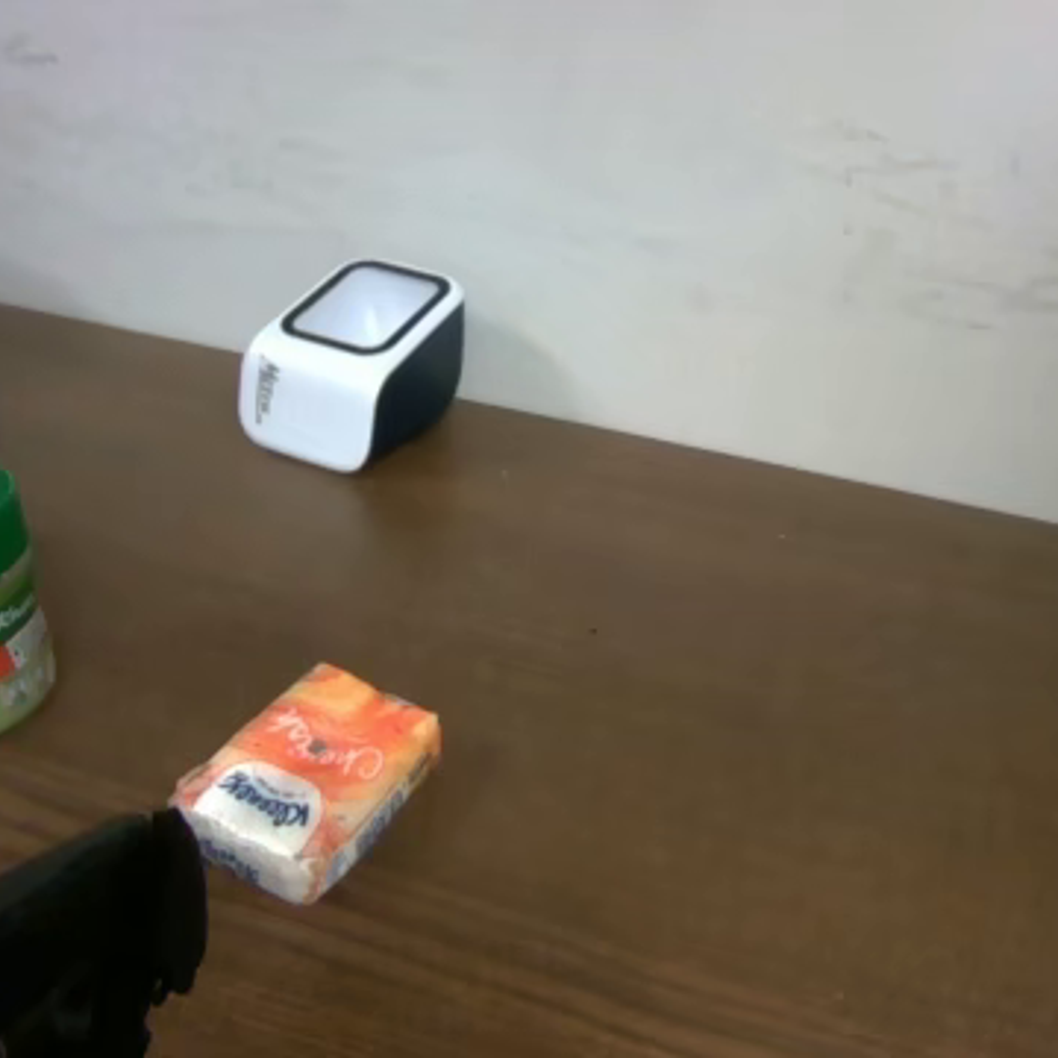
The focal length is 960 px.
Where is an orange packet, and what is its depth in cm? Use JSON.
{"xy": [292, 797], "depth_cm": 29.2}
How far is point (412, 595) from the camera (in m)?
0.445
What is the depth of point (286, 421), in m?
0.537
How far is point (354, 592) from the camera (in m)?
0.441
